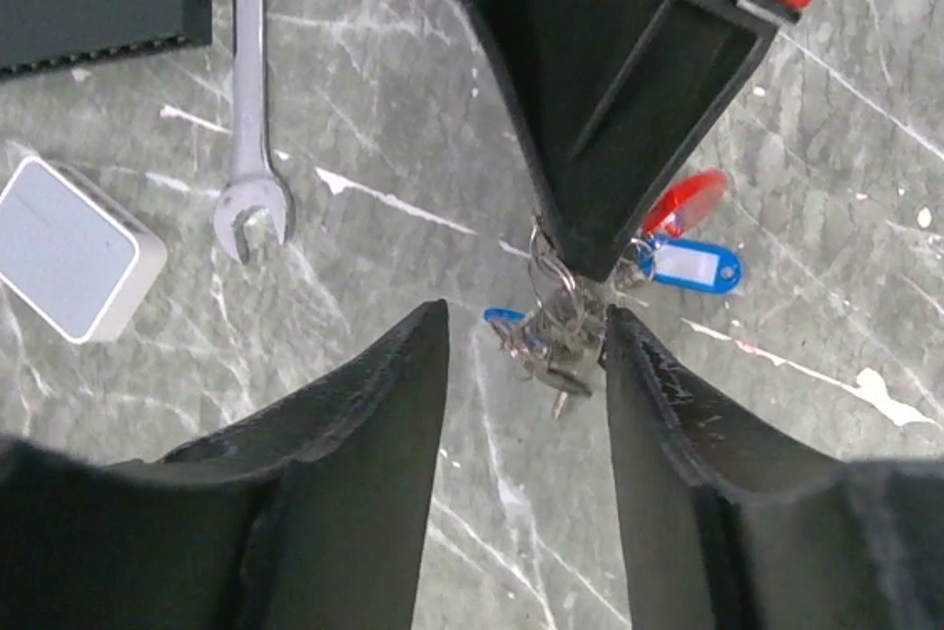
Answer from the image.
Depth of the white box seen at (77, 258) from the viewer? 40.3 cm
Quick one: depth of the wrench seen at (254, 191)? 39.7 cm
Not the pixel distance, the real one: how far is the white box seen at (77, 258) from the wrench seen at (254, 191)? 11.0 cm
